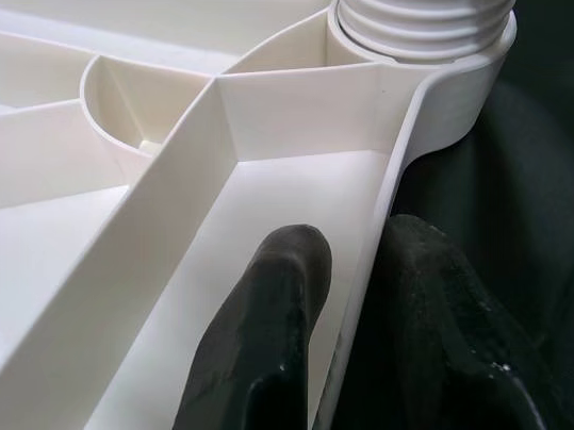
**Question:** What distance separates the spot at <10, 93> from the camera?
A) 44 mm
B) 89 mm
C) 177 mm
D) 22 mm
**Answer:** C) 177 mm

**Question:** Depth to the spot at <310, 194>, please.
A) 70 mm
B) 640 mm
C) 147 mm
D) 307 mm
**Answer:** C) 147 mm

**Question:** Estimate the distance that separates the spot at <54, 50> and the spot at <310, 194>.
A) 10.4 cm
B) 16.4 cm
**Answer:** A) 10.4 cm

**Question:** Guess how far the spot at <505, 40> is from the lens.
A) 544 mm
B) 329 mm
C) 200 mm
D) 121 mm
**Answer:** D) 121 mm

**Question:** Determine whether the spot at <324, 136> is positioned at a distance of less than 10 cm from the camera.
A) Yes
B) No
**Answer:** B) No

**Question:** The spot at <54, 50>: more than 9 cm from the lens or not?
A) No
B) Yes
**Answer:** B) Yes

